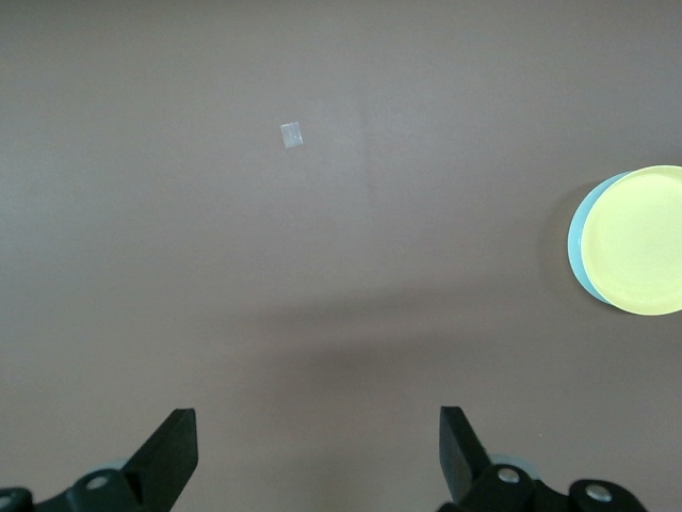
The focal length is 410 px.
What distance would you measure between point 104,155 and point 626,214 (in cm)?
67.9

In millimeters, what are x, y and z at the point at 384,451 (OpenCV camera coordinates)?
(57, 273, 587)

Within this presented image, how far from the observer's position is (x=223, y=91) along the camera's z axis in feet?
1.742

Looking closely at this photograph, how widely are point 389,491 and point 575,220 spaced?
1.496 ft

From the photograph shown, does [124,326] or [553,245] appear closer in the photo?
[553,245]

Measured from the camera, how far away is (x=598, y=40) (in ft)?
1.659

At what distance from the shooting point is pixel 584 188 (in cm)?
53.0

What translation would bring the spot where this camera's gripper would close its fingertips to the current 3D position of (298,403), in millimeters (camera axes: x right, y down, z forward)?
(-54, 140, 419)

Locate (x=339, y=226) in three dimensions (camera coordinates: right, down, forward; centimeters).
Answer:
(-0.6, -4.5, 54.8)

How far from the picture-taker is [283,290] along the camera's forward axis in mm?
562

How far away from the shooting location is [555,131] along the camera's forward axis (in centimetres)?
52.2

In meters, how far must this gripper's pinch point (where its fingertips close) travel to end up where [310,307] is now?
0.401

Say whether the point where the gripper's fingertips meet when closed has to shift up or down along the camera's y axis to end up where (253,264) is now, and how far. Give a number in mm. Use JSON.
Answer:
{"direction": "up", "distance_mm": 58}

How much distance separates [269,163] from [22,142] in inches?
13.15

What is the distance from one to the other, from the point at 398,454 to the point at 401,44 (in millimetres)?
553

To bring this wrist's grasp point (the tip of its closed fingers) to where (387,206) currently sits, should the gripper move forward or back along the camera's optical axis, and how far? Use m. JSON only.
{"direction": "forward", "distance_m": 0.378}

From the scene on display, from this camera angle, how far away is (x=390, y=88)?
523mm

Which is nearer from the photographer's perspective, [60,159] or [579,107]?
[579,107]

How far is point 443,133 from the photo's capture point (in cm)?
52.8

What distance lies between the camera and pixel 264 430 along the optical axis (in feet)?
1.937

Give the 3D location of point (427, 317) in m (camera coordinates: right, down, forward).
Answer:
(0.113, 0.077, 0.560)

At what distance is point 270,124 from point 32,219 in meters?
0.354

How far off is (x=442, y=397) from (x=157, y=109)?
0.546 m

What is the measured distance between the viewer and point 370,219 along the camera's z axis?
1.789 feet
